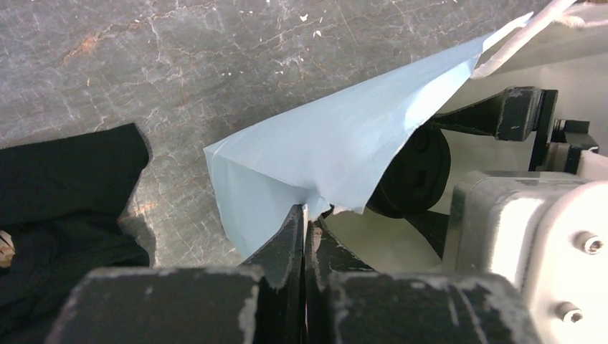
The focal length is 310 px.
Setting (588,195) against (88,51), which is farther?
(88,51)

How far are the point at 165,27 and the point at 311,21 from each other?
16.8 centimetres

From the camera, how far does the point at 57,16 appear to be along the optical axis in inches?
11.37

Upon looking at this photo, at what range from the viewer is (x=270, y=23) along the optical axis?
363 millimetres

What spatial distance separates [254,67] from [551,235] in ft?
1.10

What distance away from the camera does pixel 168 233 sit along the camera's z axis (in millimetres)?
324

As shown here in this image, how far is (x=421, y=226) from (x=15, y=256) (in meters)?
0.30

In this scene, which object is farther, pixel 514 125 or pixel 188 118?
pixel 188 118

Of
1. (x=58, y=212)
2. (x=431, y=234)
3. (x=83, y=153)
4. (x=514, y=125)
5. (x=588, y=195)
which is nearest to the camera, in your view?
(x=588, y=195)

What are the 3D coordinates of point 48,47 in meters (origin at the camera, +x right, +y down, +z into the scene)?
(-0.243, -0.117, 0.287)

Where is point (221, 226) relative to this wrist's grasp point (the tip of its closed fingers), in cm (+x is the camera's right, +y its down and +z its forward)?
(-9.5, 4.1, 19.4)

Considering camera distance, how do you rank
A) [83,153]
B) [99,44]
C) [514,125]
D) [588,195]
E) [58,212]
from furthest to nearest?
[99,44] > [83,153] > [58,212] > [514,125] > [588,195]

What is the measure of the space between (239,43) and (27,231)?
26.3cm

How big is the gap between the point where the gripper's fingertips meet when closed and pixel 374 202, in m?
0.11

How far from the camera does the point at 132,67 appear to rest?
1.021ft

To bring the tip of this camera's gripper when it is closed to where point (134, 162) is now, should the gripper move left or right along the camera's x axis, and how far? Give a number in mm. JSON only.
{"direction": "left", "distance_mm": 169}

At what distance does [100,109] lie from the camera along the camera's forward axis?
0.30 metres

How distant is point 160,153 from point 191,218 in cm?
7.5

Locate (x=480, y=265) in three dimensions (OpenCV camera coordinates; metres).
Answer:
(0.046, 0.025, 0.083)

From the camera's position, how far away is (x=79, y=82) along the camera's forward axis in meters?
0.29

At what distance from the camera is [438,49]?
0.45m

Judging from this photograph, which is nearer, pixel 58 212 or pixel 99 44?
pixel 58 212

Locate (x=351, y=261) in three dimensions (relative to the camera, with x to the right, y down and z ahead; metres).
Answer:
(0.011, 0.024, 0.082)

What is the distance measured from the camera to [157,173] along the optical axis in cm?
32.0

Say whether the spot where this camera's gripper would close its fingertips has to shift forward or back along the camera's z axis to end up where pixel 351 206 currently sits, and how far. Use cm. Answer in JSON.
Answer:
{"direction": "back", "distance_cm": 2.8}

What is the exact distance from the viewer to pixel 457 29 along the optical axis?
46.7cm

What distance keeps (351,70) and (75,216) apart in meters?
0.34
